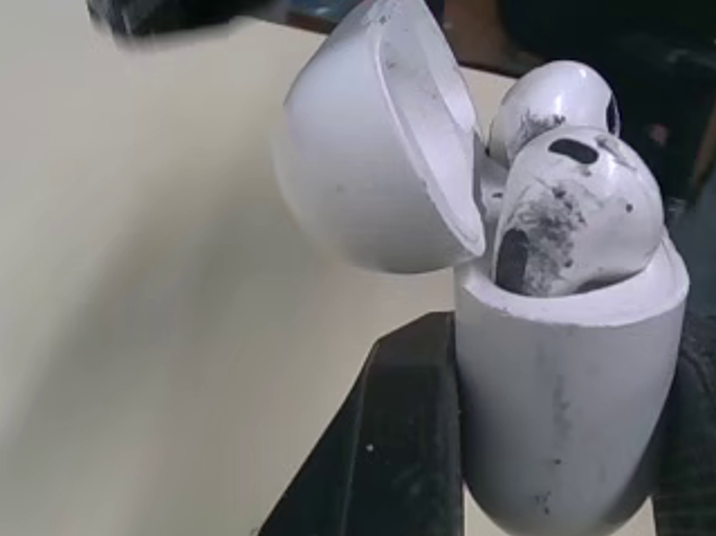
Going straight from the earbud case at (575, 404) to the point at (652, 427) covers 9 mm.
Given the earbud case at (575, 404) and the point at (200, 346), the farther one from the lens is the point at (200, 346).
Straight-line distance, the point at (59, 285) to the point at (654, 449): 239 mm.
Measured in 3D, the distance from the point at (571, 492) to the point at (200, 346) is 204 mm.
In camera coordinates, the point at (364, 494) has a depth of 66 mm.
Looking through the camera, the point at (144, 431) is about 235 mm away.
